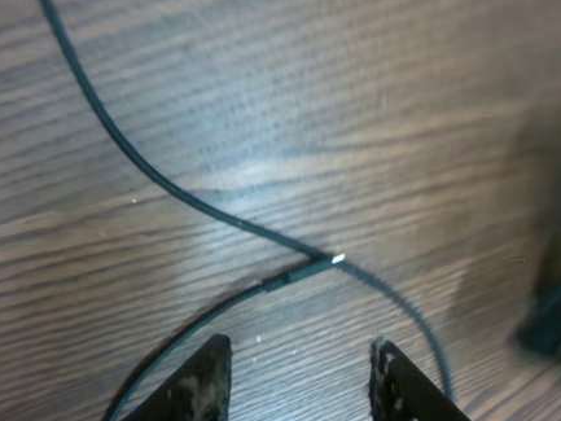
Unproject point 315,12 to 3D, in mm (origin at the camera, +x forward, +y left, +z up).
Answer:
(210, -18, 100)

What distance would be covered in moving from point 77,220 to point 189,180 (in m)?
0.050

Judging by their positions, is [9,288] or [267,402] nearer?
[9,288]

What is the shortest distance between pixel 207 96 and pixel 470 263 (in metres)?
0.168

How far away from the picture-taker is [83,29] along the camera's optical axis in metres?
0.186

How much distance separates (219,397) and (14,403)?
0.142m

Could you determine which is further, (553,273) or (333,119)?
(553,273)

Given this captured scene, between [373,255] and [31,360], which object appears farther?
[373,255]

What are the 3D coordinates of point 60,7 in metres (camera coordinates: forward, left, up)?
(0.184, 0.094, 0.087)

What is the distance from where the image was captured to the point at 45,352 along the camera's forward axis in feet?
0.601

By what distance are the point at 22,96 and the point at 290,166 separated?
11.8 cm

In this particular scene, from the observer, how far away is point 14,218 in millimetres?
180

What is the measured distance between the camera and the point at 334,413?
21.4 cm

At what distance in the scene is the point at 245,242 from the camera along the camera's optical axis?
7.99 inches

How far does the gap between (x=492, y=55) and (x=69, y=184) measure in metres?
0.233

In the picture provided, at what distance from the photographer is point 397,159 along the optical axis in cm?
22.1

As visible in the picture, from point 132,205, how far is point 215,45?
8.3 centimetres

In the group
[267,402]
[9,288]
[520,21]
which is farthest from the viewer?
[520,21]

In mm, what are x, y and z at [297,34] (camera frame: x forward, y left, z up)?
(208, -9, 87)

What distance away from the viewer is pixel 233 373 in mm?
202

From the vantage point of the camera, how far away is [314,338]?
211 millimetres

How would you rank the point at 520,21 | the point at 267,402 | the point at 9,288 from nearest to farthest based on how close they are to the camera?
the point at 9,288 < the point at 267,402 < the point at 520,21

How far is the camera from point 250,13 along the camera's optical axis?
20.2 cm
